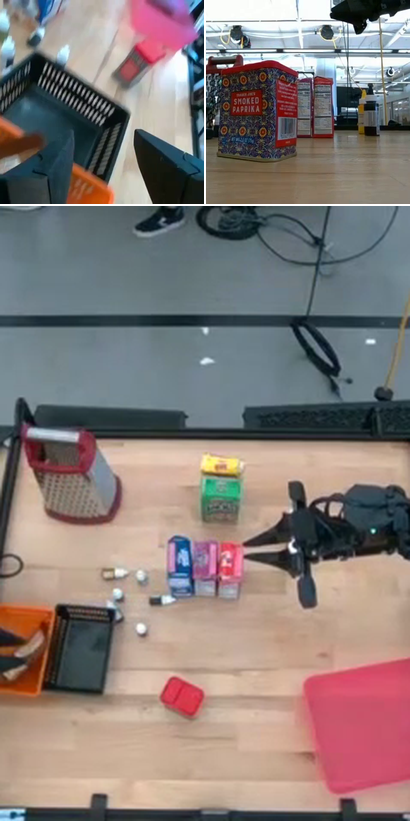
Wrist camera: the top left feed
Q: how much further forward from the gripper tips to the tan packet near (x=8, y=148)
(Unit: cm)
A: The gripper's remaining advance to be level with the tan packet near (x=8, y=148) is 4 centimeters.
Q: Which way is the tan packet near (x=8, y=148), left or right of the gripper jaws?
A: With respect to the fingers, the tan packet near (x=8, y=148) is located on the left.
